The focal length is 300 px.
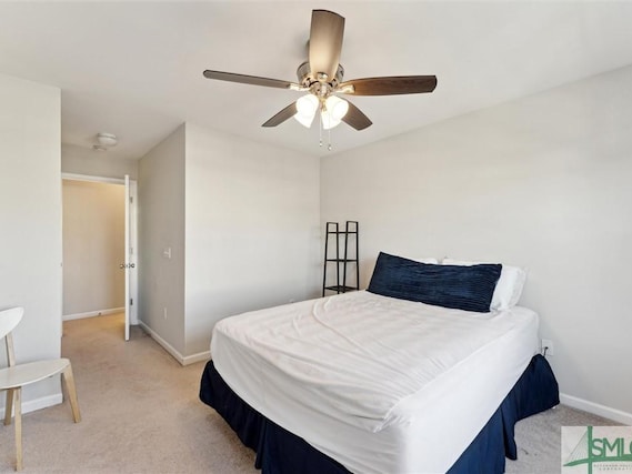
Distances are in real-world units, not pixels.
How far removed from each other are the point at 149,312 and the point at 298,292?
201 cm

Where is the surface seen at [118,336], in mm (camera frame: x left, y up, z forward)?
(2553, -1291, 3973)

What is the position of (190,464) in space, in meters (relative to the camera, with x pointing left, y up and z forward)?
(0.71, -1.30, 1.74)

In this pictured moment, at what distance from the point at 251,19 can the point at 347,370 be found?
1.86m

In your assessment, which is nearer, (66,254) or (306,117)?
(306,117)

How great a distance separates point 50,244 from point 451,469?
2979 millimetres

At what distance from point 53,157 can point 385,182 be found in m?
3.12

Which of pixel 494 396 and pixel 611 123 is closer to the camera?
pixel 494 396

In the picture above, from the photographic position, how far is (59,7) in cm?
160

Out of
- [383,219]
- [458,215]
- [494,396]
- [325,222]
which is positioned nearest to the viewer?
[494,396]

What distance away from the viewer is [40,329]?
2.34 m

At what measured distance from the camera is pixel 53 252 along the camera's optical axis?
7.84 ft

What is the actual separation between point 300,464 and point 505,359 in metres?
1.30

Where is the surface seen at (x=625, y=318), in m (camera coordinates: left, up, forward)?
(-2.16, -0.56, 2.09)

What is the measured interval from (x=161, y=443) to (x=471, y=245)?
2.89m

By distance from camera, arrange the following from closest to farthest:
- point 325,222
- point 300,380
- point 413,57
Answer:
point 300,380 → point 413,57 → point 325,222

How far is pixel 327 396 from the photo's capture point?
1.26m

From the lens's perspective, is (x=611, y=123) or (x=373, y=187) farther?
(x=373, y=187)

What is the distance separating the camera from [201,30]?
176cm

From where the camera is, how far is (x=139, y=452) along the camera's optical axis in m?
1.85

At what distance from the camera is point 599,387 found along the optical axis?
2.19 meters

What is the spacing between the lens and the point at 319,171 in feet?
14.7

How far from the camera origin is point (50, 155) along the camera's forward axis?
2369mm
